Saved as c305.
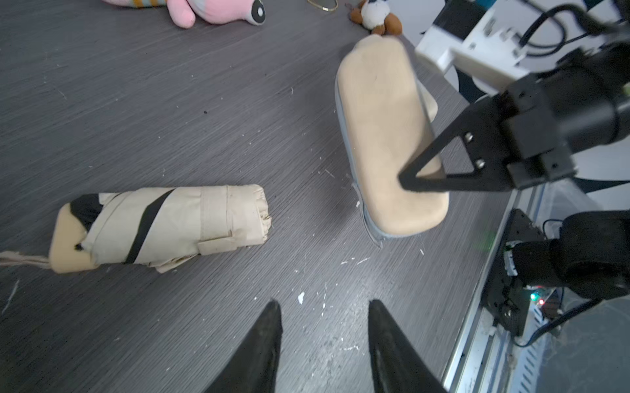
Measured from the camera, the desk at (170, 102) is 0.27 m away.
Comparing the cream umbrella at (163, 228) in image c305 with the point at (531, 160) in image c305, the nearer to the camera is the point at (531, 160) in image c305.
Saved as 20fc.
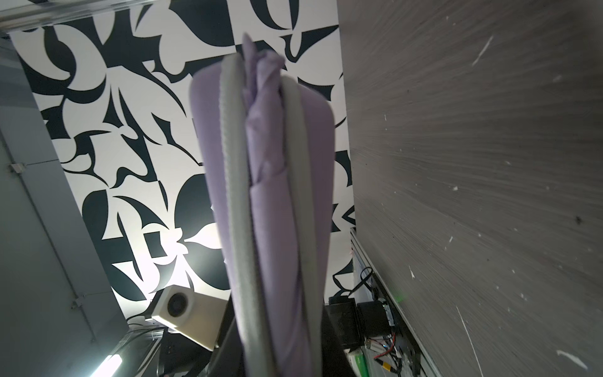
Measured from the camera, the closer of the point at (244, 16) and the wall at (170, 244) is the point at (244, 16).
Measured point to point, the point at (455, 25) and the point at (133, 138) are 0.79 m apart.
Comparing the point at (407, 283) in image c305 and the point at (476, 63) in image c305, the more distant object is the point at (407, 283) in image c305.
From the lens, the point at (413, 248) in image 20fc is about 0.32 m away.
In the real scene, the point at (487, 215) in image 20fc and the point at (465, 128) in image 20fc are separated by 0.07 m, point to point.
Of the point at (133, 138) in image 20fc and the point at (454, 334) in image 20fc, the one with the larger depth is the point at (133, 138) in image 20fc.
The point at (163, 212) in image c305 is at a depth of 0.19 m.
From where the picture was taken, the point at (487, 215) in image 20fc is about 0.18 m away.
